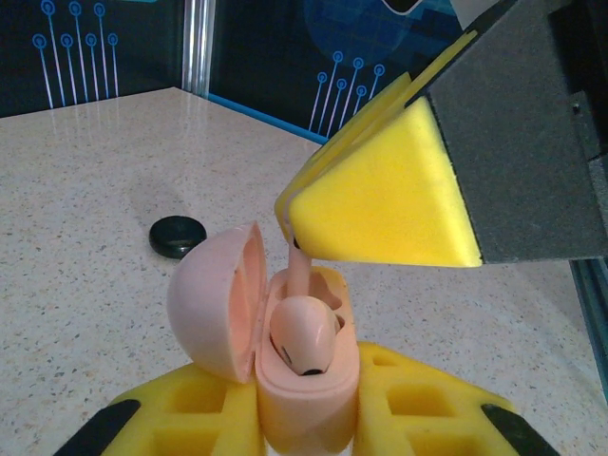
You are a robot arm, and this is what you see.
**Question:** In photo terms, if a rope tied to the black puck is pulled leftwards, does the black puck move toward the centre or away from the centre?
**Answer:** away from the centre

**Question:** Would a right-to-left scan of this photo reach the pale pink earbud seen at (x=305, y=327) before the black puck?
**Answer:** yes

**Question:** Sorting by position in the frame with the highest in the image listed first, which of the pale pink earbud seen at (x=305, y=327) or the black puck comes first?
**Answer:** the black puck

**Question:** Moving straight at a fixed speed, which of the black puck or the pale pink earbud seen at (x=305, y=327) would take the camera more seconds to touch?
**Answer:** the black puck

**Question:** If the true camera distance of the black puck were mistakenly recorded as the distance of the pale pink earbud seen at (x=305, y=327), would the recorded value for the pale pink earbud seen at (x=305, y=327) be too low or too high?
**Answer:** too high

